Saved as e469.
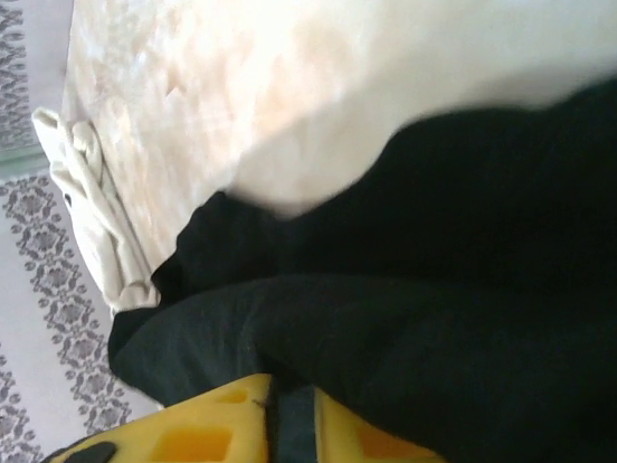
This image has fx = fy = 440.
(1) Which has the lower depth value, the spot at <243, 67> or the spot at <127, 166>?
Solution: The spot at <243, 67>
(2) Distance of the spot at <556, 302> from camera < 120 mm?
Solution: Yes
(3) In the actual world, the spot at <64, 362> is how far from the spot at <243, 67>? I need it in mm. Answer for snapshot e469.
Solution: Roughly 674 mm
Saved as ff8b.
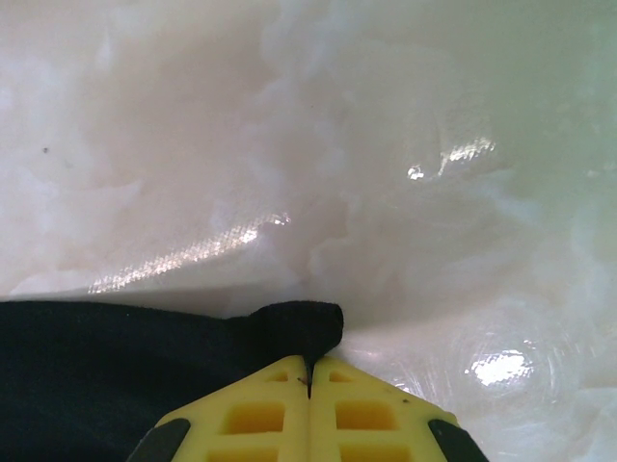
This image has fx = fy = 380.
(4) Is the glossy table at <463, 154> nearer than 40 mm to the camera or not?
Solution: No
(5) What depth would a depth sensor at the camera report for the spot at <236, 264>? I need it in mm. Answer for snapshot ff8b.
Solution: Roughly 104 mm
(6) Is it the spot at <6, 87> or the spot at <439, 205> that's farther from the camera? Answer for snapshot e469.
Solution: The spot at <6, 87>
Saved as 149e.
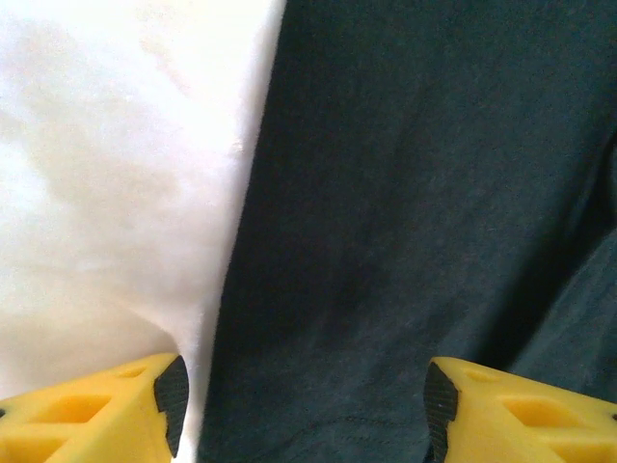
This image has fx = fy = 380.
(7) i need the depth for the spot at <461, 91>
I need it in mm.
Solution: Roughly 104 mm
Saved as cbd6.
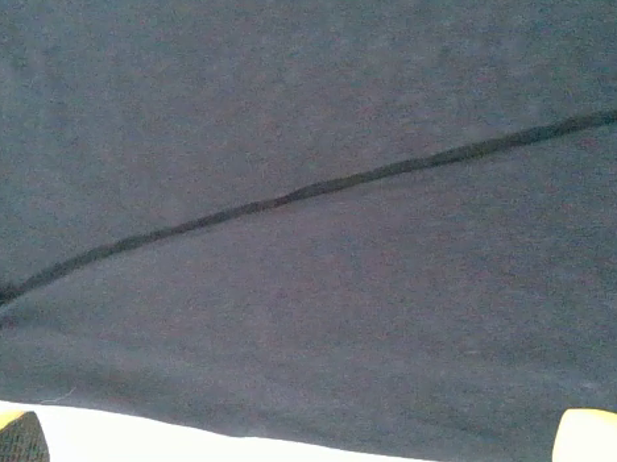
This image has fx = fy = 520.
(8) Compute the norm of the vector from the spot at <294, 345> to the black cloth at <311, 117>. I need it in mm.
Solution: Roughly 107 mm
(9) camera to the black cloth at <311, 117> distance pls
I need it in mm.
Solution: Roughly 214 mm
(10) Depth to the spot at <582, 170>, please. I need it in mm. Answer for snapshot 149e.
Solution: Roughly 133 mm
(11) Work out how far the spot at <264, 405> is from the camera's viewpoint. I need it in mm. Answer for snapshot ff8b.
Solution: Roughly 71 mm
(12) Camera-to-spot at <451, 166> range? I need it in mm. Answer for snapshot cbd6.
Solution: Roughly 191 mm
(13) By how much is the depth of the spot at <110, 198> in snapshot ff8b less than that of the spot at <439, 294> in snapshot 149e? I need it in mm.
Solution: 21 mm
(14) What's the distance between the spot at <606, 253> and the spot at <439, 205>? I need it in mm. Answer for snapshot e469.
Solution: Roughly 32 mm
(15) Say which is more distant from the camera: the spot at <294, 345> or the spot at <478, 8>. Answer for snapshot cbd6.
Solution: The spot at <294, 345>
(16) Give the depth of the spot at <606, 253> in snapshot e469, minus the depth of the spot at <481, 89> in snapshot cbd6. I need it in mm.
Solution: -110 mm
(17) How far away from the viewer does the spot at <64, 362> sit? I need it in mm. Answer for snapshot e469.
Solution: Roughly 662 mm
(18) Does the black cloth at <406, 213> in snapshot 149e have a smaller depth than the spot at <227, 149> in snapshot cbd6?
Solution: Yes
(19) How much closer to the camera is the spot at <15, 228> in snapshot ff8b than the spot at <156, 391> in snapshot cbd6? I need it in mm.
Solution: 201 mm
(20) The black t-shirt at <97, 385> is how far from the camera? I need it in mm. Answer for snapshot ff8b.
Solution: Roughly 113 mm
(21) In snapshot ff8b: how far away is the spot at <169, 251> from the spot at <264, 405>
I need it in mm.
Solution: Roughly 53 mm
